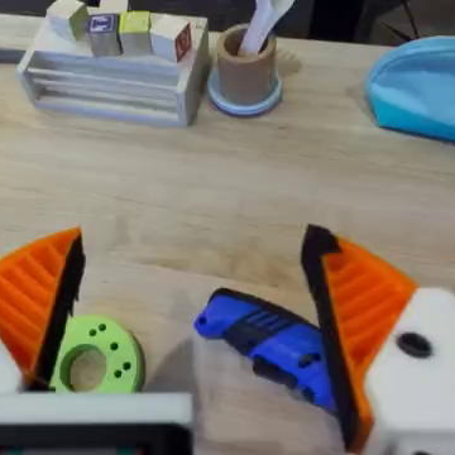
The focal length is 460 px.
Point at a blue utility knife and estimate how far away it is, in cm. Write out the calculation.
Pixel: (271, 341)
Opposite edges: (260, 376), (293, 313)
Span in the image = √((293 − 260)² + (376 − 313)²) = 71 px
True span ≈ 5.5 cm
Depth = focal length × true span ÷ span in the image = 460 × 5.5 ÷ 71 = 35.6 cm
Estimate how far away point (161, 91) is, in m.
0.472
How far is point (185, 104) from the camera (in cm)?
46.3
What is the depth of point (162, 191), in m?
0.459
